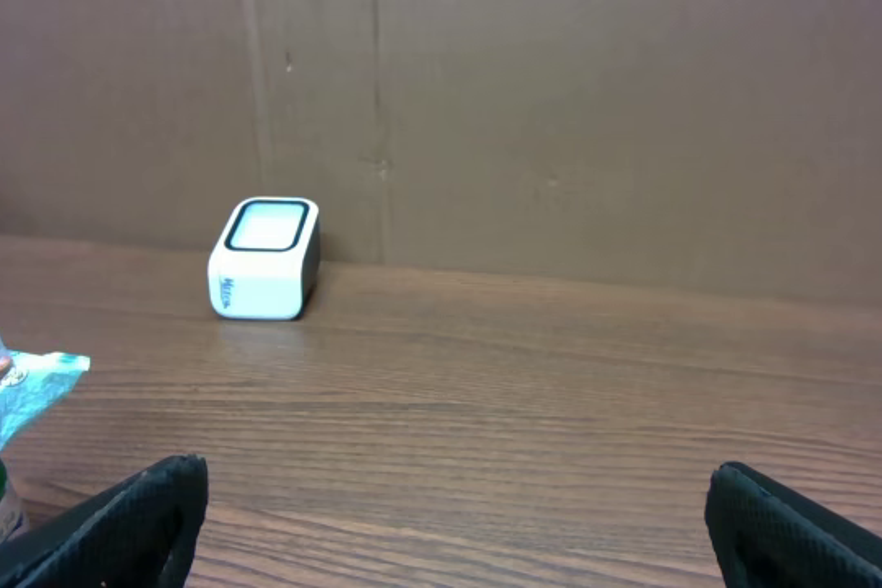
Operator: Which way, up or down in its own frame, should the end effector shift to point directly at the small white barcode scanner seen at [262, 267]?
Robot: Move the gripper down.
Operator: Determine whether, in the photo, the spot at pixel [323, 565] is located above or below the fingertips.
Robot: In the photo, the spot at pixel [323, 565] is below the fingertips.
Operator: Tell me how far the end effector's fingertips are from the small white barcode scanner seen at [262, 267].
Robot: 44.1 centimeters from the fingertips.
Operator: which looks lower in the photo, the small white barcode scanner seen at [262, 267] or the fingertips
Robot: The fingertips are lower in the photo.
